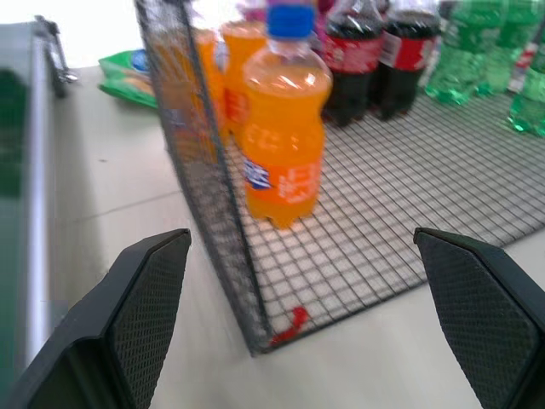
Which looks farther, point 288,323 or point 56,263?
point 288,323

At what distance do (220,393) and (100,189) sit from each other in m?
0.22

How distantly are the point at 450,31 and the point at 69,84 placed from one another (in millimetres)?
514

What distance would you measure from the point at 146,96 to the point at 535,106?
1.468ft

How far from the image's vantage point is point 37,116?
0.947 ft

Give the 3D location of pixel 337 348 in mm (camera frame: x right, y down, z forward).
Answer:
(41, 89, 210)

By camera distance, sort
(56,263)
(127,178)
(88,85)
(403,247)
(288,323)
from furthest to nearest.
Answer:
(88,85), (127,178), (403,247), (288,323), (56,263)

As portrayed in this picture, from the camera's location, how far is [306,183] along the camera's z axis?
25.0cm

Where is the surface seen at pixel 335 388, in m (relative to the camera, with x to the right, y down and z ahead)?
(0.036, 0.105, 0.192)

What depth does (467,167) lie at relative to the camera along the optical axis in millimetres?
345

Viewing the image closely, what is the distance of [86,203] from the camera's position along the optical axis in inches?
11.88

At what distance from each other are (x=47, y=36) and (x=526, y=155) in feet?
2.04

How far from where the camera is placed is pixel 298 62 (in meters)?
0.20

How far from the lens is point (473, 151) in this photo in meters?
0.37

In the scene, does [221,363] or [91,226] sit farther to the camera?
[91,226]

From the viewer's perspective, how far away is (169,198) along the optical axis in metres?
0.31

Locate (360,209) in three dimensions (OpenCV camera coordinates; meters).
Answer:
(0.079, 0.003, 0.301)

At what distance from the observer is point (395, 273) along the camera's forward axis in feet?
0.82

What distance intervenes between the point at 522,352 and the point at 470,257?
0.073ft

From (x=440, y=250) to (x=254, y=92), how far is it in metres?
0.16

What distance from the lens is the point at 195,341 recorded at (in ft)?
0.70

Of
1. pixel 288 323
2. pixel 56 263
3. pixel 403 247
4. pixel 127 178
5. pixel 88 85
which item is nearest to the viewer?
pixel 56 263

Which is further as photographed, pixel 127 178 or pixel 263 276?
pixel 127 178
